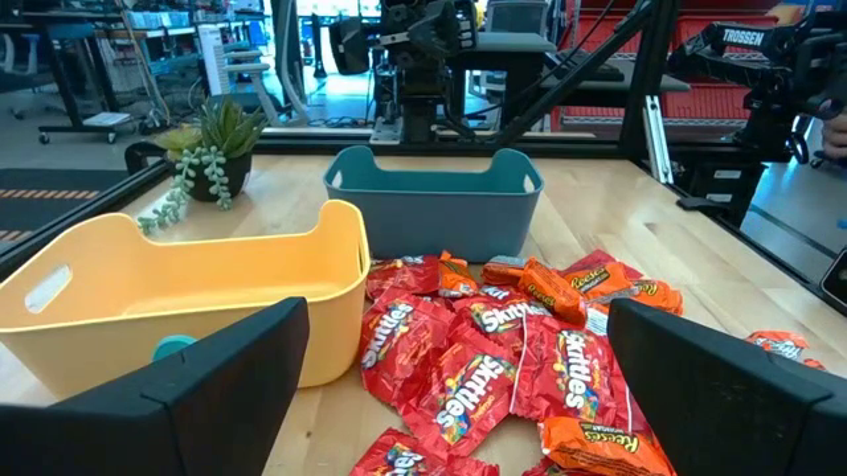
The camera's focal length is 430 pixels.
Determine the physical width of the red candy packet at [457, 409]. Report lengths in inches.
Around 2.1 inches, I'd say.

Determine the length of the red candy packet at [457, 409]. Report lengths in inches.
Best guess, 3.2 inches.

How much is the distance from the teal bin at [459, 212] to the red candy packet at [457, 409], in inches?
About 6.9 inches apart.

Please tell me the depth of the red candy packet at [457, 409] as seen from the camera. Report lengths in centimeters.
Looks like 25.3 centimeters.

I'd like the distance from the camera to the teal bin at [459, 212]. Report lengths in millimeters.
Roughly 374 millimeters.

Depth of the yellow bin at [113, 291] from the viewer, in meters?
The depth is 0.322 meters.

